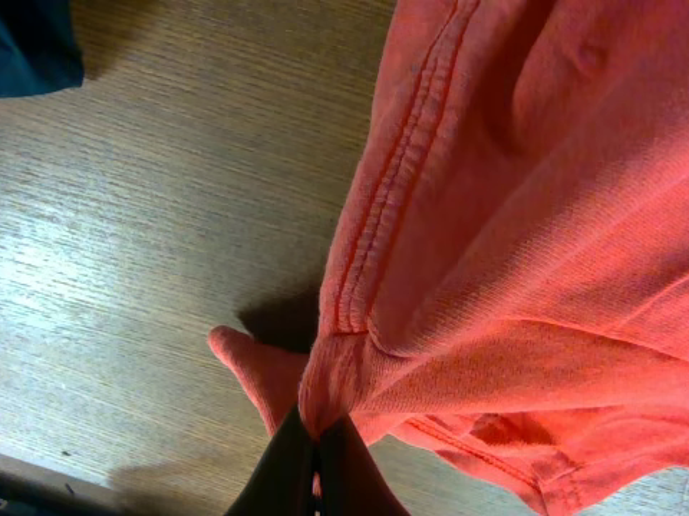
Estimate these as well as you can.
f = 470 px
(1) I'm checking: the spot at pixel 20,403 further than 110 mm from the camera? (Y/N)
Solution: Y
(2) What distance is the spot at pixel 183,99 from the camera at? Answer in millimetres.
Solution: Somewhere near 167 mm.
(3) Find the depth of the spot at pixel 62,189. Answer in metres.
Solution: Maybe 0.185 m.
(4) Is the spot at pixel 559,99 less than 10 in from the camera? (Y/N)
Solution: Y
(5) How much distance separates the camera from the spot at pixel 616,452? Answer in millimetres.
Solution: That's 200 mm.
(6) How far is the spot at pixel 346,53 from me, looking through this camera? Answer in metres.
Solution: 0.157 m.
